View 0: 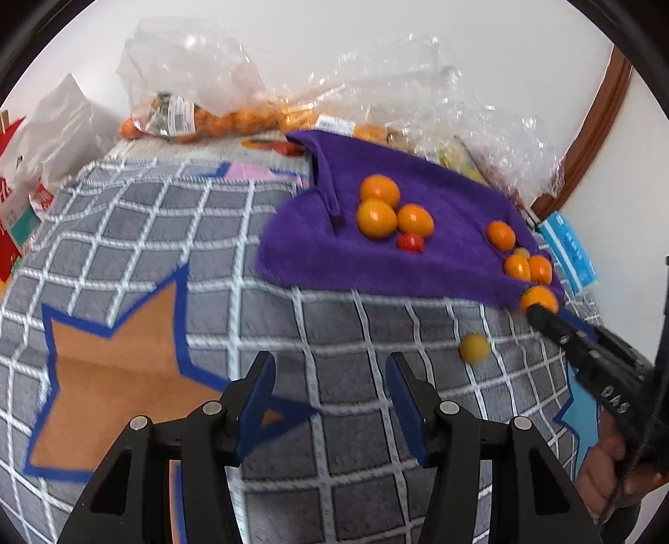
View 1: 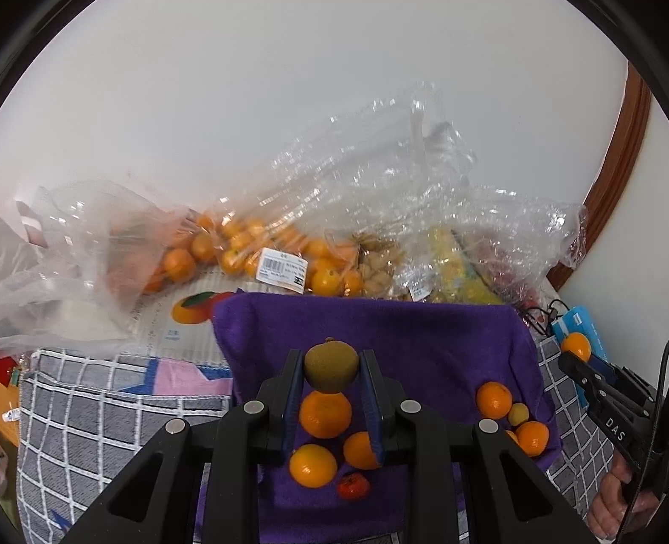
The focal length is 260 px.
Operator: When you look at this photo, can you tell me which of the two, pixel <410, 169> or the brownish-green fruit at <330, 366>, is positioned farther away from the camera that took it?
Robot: Pixel <410, 169>
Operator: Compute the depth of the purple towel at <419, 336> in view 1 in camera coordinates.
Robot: 26.8 centimetres
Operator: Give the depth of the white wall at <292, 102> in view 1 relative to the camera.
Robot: 24.5 centimetres
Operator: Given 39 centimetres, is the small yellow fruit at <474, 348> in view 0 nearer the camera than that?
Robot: Yes
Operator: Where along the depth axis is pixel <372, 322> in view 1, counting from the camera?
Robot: 25.7 centimetres
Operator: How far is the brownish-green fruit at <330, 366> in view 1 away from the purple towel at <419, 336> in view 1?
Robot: 18.9 centimetres
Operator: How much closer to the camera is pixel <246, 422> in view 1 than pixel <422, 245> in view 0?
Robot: 15.0 centimetres
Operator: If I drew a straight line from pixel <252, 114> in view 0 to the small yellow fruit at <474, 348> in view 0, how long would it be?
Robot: 38.2 centimetres
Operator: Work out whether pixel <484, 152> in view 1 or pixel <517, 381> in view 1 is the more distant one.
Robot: Pixel <484, 152> in view 1
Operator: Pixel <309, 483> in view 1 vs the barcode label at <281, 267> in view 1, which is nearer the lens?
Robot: Pixel <309, 483> in view 1
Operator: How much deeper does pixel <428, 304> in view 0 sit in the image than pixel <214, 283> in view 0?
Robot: 4.7 centimetres
